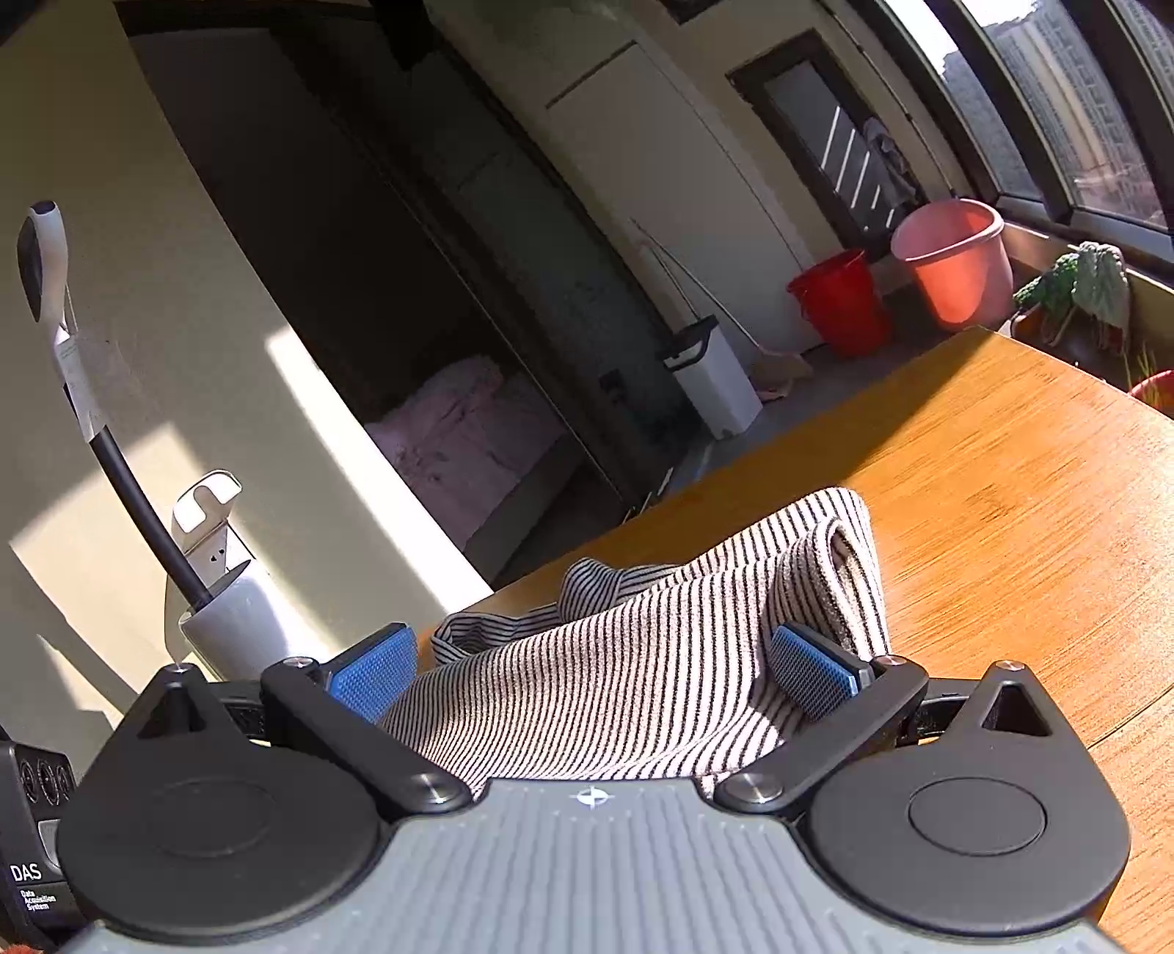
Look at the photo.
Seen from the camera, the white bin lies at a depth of 1.71m.
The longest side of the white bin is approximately 0.41m.
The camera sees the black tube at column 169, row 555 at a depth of 0.42m.
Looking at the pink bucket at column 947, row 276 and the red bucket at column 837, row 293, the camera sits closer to the pink bucket.
